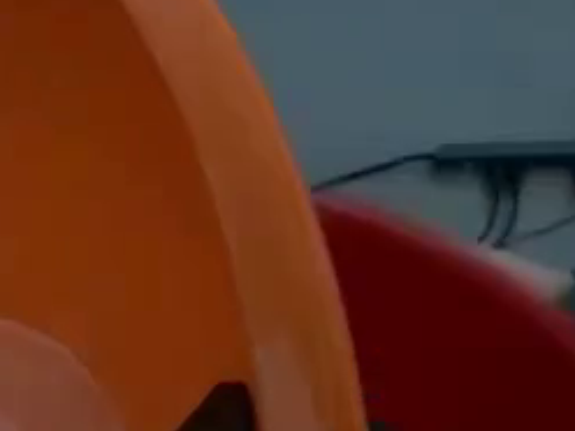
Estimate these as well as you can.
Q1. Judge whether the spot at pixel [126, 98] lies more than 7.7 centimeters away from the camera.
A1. Yes

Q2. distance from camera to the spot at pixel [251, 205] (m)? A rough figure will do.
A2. The camera is 0.08 meters from the spot at pixel [251, 205].

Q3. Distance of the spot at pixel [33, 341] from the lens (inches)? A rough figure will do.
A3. Roughly 6 inches from the viewpoint.

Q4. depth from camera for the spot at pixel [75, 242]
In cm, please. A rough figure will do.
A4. About 14 centimeters.

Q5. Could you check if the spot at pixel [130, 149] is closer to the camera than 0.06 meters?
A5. No

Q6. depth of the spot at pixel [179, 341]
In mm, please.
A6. 127 millimeters from the camera.

